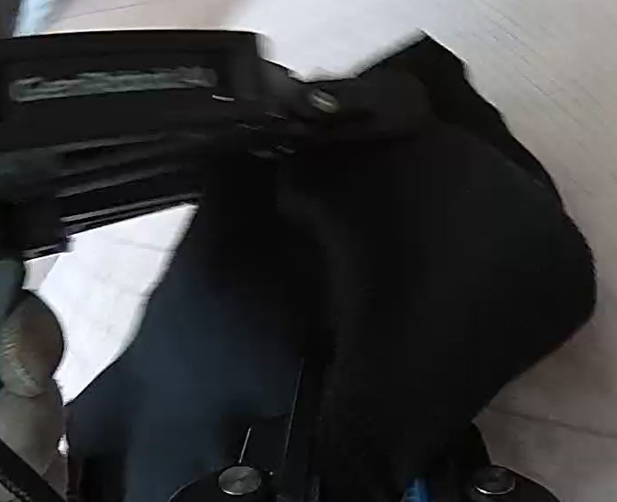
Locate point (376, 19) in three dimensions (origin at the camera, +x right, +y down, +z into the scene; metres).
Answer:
(0.034, -0.120, 0.266)

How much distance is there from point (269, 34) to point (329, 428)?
0.33 meters

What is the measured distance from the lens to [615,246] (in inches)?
5.02

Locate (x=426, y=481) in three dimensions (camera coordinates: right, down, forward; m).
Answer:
(0.019, 0.039, 0.086)

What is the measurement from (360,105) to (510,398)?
84mm

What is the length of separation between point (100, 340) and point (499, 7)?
0.35 m

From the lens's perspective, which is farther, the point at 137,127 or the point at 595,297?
the point at 595,297

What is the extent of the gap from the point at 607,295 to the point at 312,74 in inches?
8.40

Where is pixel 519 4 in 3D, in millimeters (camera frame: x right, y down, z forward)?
(82, -97, 190)

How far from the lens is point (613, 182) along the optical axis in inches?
5.30

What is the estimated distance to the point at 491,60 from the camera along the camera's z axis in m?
0.19

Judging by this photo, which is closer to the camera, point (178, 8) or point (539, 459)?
point (539, 459)

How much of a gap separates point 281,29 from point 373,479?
330 millimetres

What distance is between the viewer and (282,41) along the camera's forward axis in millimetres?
345

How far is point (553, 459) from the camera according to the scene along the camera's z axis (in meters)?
0.12

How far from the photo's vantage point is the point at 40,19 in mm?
487

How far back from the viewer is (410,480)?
0.09 metres

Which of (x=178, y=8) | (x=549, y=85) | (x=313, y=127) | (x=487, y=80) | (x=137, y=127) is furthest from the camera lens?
(x=178, y=8)

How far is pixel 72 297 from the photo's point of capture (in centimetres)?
50.3

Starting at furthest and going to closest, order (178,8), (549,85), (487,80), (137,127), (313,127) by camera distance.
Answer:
(178,8) → (487,80) → (549,85) → (313,127) → (137,127)

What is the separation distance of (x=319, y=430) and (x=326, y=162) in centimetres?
6.3

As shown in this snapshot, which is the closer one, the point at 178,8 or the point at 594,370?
the point at 594,370

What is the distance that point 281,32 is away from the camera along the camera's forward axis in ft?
1.16
